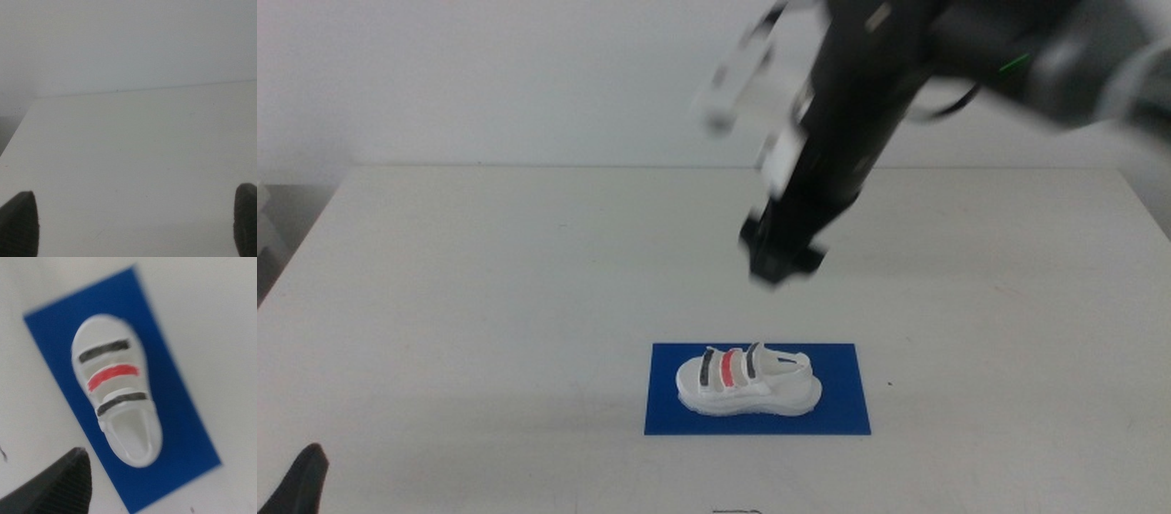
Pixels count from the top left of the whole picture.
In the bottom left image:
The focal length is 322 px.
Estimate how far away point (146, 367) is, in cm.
26.9
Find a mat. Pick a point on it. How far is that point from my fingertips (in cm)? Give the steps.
Where the fingertips would meet: pixel (187, 474), depth ≈ 11.9 cm
Mat: pixel (172, 417), depth ≈ 27.8 cm
Forward = object depth - fingertip depth = 27.8 - 11.9 = 15.9 cm
Right of the fingertips ≈ -0.3 cm
Down from the fingertips ≈ -0.5 cm
Total distance = √(forward² + right² + down²) = √(15.9² + (-0.3)² + (-0.5)²) = 15.9 cm
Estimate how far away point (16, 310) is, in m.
0.248
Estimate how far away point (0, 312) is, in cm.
24.7
